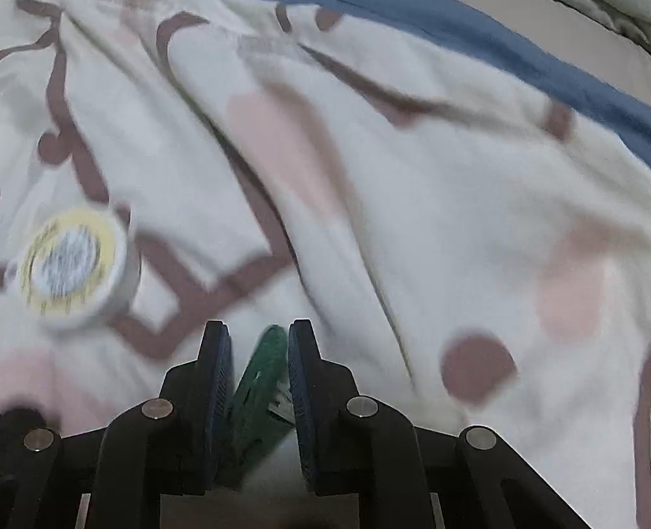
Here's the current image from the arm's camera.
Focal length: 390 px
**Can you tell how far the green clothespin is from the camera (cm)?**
11.2

